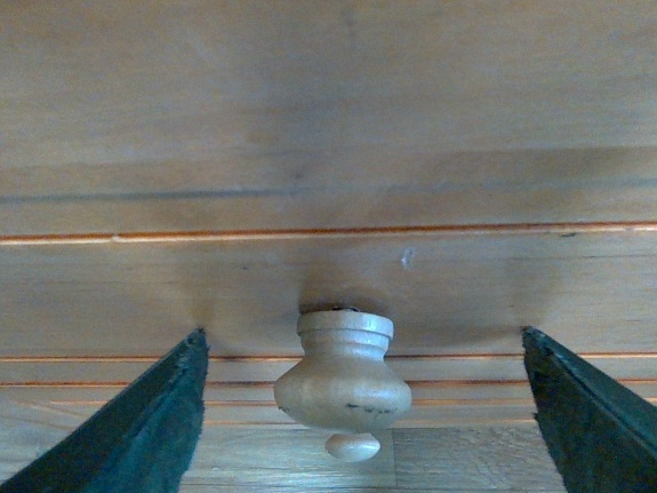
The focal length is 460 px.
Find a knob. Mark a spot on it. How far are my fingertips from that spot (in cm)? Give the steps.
Where the fingertips would meet: at (357, 337), depth ≈ 10.0 cm
Knob: at (344, 382), depth ≈ 7.7 cm
Forward = object depth − fingertip depth = 7.7 − 10.0 = -2.3 cm
Right of the fingertips ≈ -0.4 cm
Down from the fingertips ≈ 0.3 cm
Straight-line distance = √(forward² + right² + down²) = √((-2.3)² + (-0.4)² + 0.3²) = 2.4 cm
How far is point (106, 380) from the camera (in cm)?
15.1
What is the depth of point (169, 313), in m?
0.093
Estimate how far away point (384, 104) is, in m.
0.044
